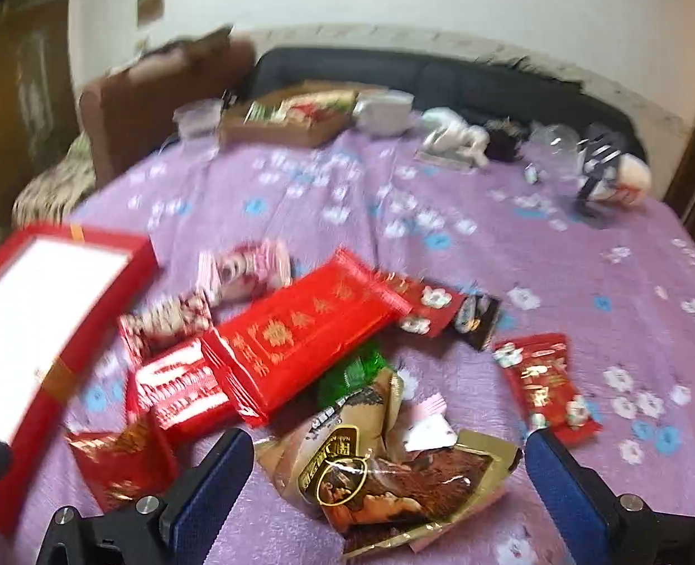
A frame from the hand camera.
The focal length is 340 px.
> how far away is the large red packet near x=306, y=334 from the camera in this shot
In this image, the depth of the large red packet near x=306, y=334 is roughly 17.3 cm.
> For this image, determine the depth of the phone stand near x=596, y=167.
The estimated depth of the phone stand near x=596, y=167 from the camera is 33.5 cm.
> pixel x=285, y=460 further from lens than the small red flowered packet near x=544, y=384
no
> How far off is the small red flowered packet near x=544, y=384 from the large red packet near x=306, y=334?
A straight line from the large red packet near x=306, y=334 to the small red flowered packet near x=544, y=384 would be 13.5 cm long.
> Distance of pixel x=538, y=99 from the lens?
Pixel x=538, y=99 has a depth from the camera of 112.0 cm.
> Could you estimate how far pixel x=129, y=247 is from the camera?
The range from the camera to pixel x=129, y=247 is 26.4 cm.
